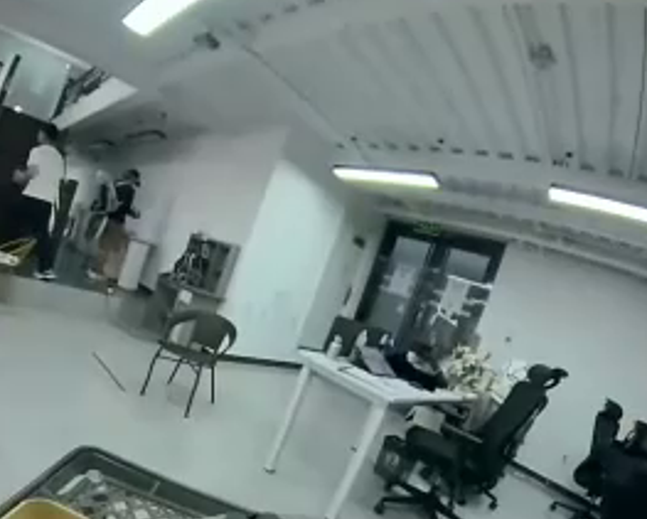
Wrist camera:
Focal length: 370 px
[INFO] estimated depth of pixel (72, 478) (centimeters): 45
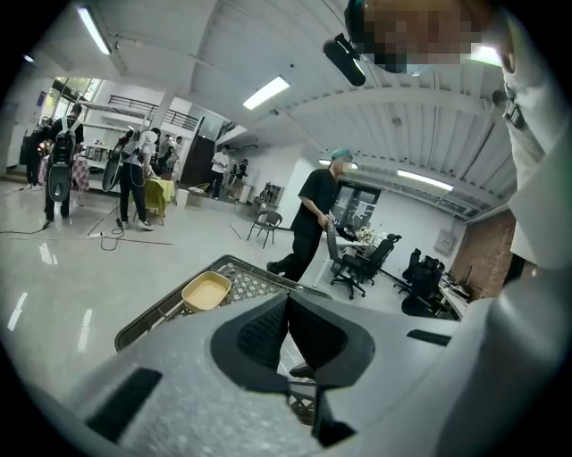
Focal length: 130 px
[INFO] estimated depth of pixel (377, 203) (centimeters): 397
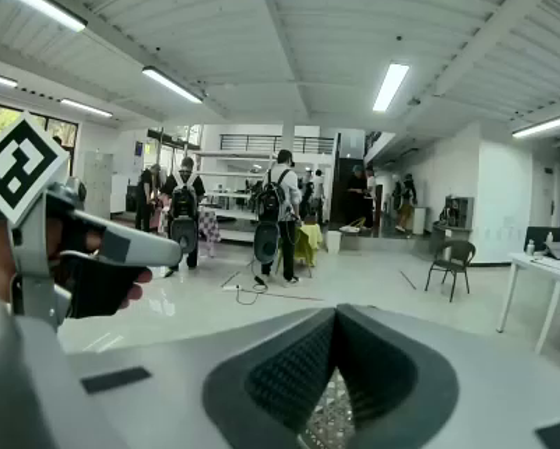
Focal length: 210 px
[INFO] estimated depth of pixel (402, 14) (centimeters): 114
